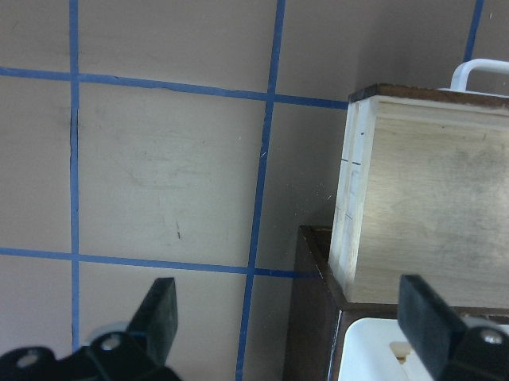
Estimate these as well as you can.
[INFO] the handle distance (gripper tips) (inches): 11.1
